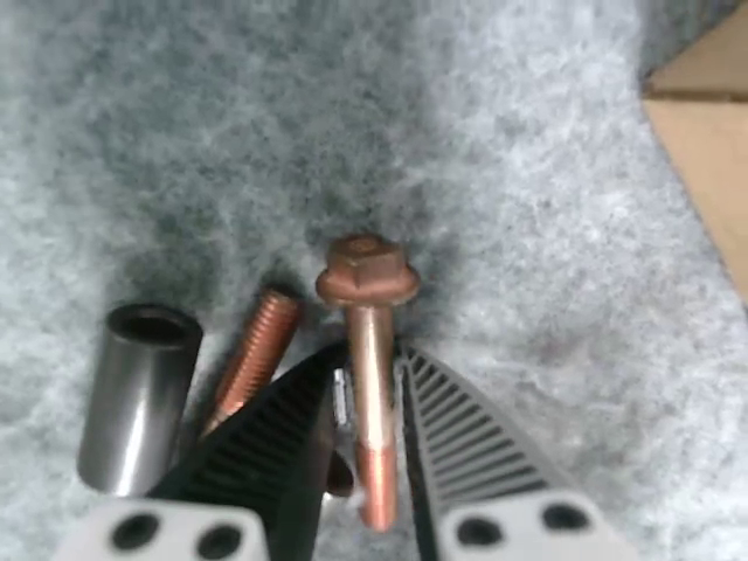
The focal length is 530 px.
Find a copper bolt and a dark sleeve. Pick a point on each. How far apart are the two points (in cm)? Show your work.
Copper bolt: at (368, 279), depth ≈ 9.9 cm
Dark sleeve: at (138, 394), depth ≈ 10.0 cm
Gap across the image ≈ 4.9 cm
Depth gap = 10.0 − 9.9 = 0.1 cm
Distance = √(gap across the image² + depth gap²) = √(4.9² + 0.1²) = 4.9 cm
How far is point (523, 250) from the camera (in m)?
0.117
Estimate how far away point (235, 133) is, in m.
0.100
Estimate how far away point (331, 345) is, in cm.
11.8
